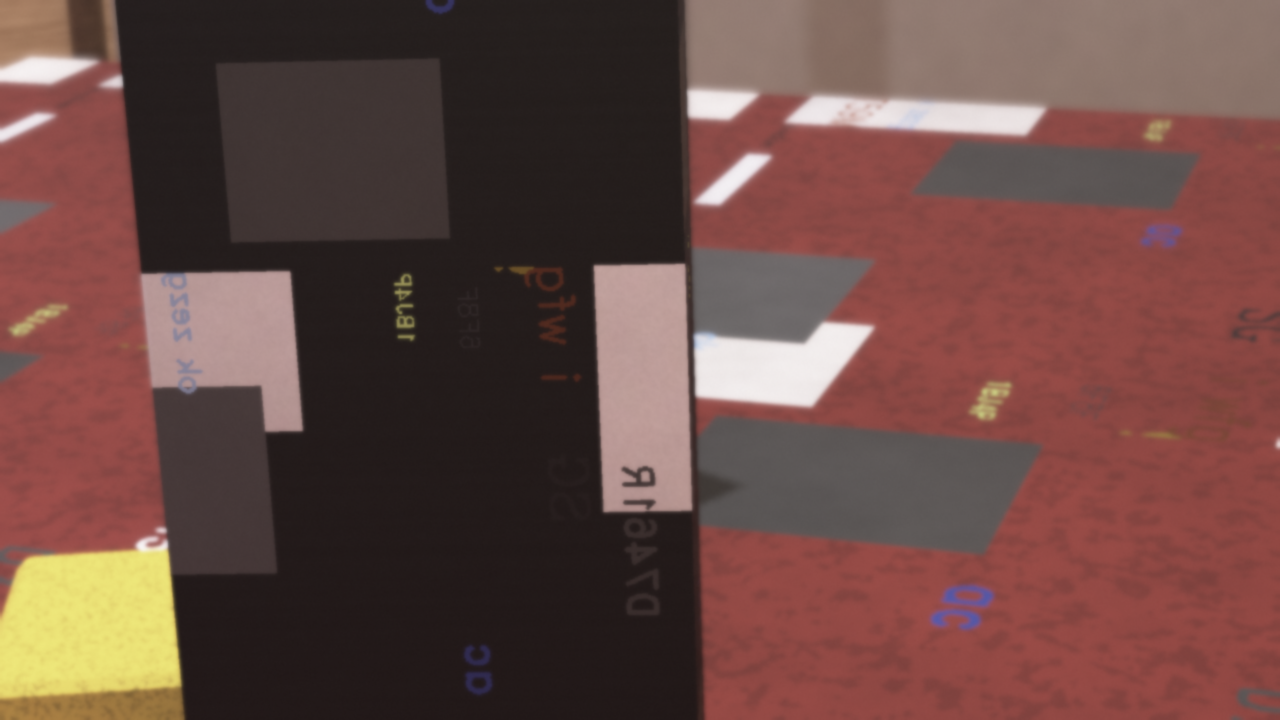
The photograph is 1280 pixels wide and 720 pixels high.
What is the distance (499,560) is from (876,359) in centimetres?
34.5

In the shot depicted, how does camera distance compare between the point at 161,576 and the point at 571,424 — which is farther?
the point at 161,576

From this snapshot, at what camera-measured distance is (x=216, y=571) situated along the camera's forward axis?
43.7 centimetres

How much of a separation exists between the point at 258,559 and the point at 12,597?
0.439 feet

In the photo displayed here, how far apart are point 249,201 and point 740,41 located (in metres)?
3.777

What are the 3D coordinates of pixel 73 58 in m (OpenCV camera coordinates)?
(-0.450, -0.239, 2.140)

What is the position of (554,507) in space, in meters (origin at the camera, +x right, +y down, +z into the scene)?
(-0.014, 0.024, 0.431)

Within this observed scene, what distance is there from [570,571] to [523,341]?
40 millimetres

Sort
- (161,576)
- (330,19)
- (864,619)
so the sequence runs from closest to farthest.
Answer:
(330,19), (161,576), (864,619)

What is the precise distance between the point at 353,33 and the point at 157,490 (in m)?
0.305

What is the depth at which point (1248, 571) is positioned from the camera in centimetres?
62.0

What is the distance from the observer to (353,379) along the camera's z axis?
0.425 metres

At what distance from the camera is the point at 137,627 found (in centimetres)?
53.4

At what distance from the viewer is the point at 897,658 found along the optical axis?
58.3cm

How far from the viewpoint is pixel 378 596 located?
43.8 centimetres

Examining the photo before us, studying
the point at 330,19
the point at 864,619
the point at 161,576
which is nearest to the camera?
the point at 330,19

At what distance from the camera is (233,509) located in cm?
43.3

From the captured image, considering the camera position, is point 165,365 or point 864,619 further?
point 864,619

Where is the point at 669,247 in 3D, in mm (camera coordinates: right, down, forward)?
(5, -17, 416)

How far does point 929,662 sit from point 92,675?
7.08 inches

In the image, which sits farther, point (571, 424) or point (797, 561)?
point (797, 561)

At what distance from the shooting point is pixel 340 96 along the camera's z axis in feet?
1.345

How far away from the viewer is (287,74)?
0.409 metres
